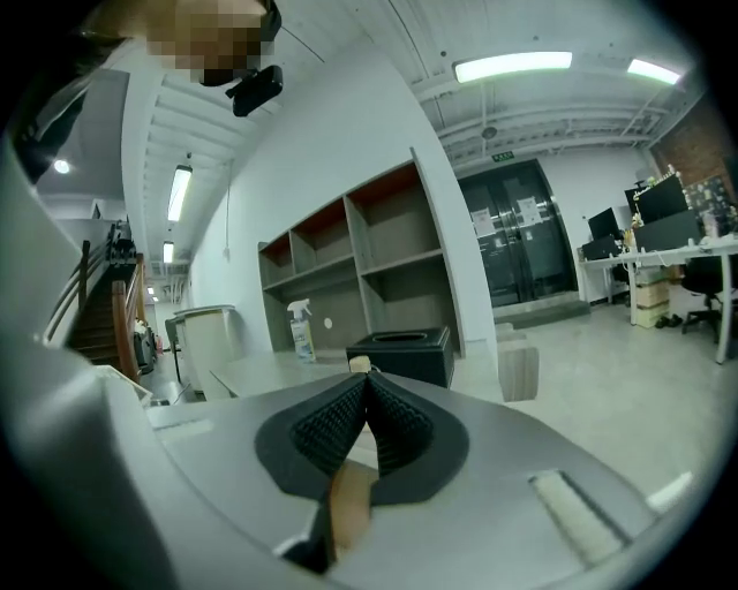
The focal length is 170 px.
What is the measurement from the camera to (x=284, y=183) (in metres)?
0.908

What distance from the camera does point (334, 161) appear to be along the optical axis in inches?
27.86

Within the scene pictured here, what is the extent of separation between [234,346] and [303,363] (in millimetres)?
1441

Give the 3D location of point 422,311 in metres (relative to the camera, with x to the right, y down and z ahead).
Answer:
(0.174, 0.064, 0.561)

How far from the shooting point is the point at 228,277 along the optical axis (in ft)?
4.683

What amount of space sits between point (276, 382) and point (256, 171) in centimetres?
157.9

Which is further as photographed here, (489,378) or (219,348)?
(219,348)

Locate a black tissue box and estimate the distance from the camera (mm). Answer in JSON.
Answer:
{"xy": [399, 352], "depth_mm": 315}

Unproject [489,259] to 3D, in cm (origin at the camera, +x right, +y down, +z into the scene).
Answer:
(202.1, -55.3, 259.1)

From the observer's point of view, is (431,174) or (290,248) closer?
(431,174)

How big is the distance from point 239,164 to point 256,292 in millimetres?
1512

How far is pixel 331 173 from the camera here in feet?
2.364

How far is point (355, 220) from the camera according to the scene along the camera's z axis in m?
0.560

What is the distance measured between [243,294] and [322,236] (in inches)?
38.90

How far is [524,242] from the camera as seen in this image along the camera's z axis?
226.3cm

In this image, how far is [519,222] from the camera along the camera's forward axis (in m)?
2.260

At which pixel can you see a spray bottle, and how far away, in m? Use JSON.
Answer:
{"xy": [301, 328], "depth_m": 0.601}

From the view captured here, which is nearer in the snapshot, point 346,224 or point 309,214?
point 309,214

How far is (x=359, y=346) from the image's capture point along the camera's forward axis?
0.368m
